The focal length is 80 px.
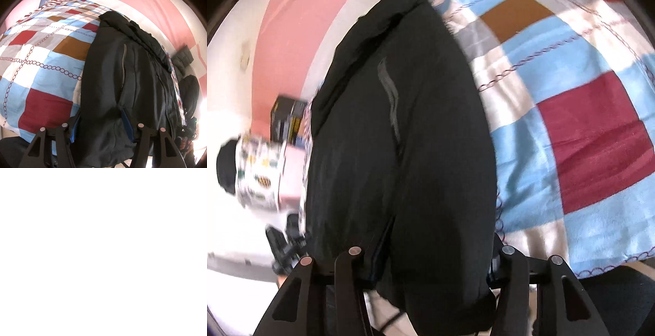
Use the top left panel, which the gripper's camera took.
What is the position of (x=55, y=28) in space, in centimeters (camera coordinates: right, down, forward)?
(-12.7, -16.4, 13.9)

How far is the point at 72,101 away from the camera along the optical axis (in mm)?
103

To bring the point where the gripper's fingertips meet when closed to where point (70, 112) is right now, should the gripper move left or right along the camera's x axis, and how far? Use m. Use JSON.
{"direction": "left", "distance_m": 0.042}

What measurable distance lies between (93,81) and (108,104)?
38 mm

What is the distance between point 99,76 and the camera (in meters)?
0.114

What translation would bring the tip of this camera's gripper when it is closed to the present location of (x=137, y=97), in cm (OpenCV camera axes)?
(6.6, -1.9, 0.8)

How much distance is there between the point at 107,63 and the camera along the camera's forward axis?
5.13 inches

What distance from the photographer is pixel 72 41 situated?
14.6cm

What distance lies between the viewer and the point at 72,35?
0.506 feet

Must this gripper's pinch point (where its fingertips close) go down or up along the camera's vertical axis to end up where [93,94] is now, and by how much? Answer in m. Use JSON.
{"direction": "up", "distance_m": 0.028}

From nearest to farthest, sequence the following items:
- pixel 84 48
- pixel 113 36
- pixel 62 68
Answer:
pixel 62 68
pixel 84 48
pixel 113 36

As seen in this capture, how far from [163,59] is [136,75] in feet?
1.111

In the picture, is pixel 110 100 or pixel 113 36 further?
pixel 113 36

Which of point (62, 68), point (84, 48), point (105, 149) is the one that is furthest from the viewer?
point (84, 48)

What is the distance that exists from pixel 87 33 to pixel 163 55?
39.7cm

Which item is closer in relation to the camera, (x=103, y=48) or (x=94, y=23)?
(x=103, y=48)

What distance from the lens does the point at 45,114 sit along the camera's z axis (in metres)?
0.079

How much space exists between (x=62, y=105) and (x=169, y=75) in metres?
0.526

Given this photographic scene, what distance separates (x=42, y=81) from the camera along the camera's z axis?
3.55 inches

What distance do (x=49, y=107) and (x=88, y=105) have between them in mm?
52

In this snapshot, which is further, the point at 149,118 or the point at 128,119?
the point at 149,118

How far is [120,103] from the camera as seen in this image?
0.116 m

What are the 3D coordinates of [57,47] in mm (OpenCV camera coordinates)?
(-88, -81, 120)

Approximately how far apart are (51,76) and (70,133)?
8.3 centimetres

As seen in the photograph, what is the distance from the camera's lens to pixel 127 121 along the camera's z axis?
8.4 centimetres

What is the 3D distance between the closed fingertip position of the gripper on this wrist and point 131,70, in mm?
100

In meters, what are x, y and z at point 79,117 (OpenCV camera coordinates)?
(-0.028, 0.035, 0.089)
